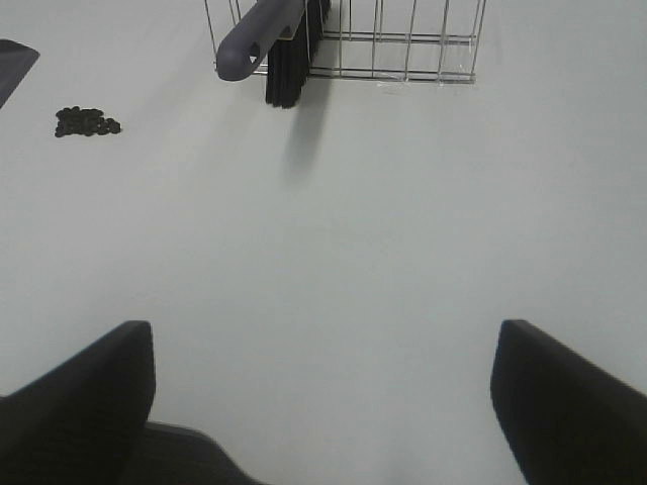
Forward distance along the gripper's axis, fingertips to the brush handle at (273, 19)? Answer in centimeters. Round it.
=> It's 37 centimeters.
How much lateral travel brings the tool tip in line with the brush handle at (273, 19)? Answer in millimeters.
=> Best guess: 36 millimeters left.
